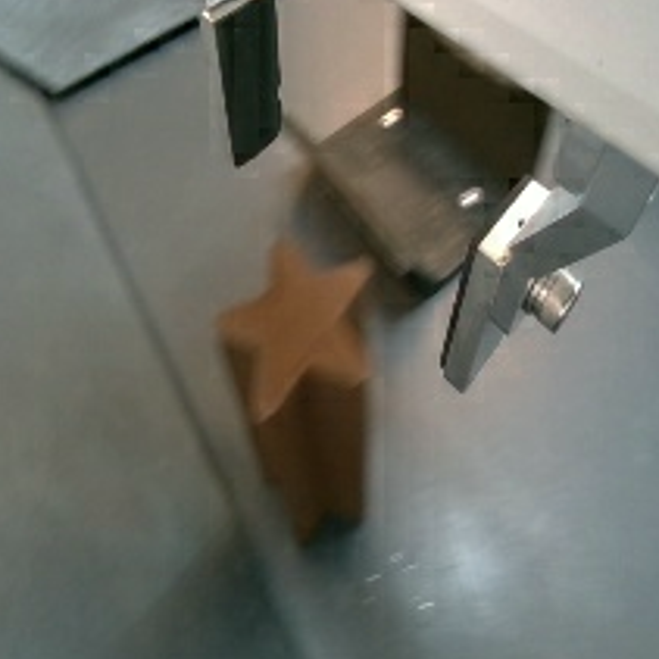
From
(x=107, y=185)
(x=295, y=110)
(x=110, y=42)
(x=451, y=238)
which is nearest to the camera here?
(x=451, y=238)

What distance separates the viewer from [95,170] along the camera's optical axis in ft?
1.163

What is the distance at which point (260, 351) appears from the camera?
15.6 cm

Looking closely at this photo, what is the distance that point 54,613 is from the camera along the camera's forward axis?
0.156 meters

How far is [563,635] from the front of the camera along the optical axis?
207 millimetres

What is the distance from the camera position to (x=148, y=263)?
31.2 cm

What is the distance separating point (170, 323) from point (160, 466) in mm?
89

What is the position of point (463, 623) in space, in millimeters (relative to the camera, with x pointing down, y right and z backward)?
(96, 58, -211)

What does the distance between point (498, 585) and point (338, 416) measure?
110 mm

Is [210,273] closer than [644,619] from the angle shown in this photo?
No

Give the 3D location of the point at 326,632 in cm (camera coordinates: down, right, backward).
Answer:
(10.0, -0.1, -21.3)

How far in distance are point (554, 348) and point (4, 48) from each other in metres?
0.427

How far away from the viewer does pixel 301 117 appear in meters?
0.366

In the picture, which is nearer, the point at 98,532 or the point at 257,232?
the point at 98,532

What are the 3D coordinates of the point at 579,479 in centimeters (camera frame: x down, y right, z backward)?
(5.4, 12.1, -23.5)

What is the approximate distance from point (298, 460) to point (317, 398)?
0.027m

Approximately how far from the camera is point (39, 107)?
0.368 meters

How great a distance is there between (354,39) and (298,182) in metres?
0.134

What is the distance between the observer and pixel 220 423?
0.260 metres

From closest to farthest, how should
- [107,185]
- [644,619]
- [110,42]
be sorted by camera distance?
[644,619]
[107,185]
[110,42]

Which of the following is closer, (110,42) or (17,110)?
(17,110)

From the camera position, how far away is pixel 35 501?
176 mm

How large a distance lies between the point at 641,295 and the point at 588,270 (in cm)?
3.0
